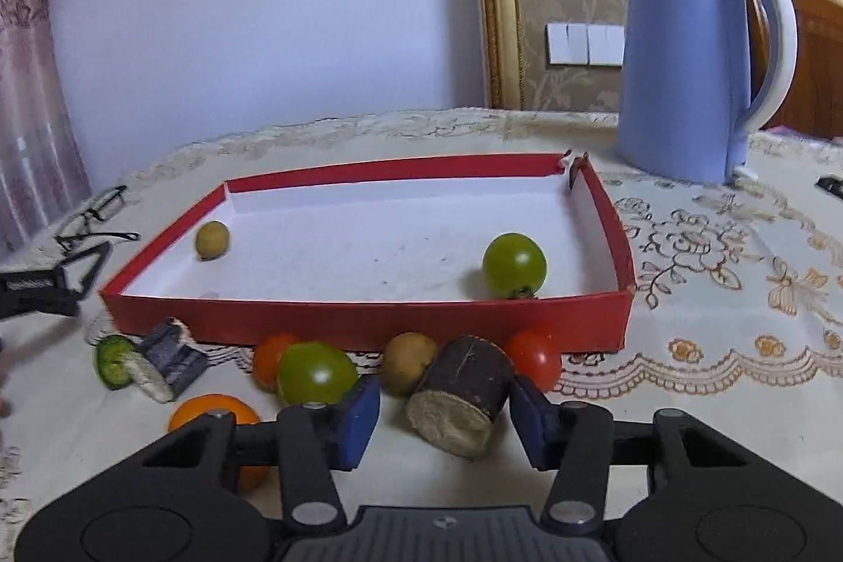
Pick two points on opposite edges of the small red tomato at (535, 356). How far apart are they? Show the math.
Actual span ~ 2.7 cm
Edge pixels: (520, 331), (554, 387)
Span in the image = sqrt((554 - 520)**2 + (387 - 331)**2) = 66 px
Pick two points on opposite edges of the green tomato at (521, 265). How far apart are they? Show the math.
Actual span ~ 3.3 cm
Edge pixels: (482, 265), (546, 265)
Span in the image = 546 - 482 = 64 px
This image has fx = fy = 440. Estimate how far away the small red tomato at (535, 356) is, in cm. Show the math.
Depth = focal length * actual span / span in the image = 440 * 2.7 / 66 = 18.0 cm
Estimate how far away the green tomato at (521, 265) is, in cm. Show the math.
Depth = focal length * actual span / span in the image = 440 * 3.3 / 64 = 22.7 cm
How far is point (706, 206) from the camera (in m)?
0.314
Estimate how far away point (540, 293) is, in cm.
23.5
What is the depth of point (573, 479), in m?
0.065
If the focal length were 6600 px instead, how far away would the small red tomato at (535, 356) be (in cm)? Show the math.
Depth = focal length * actual span / span in the image = 6600 * 2.7 / 66 = 270.0 cm
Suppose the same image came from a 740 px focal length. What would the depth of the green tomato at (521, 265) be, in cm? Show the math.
Depth = focal length * actual span / span in the image = 740 * 3.3 / 64 = 38.2 cm
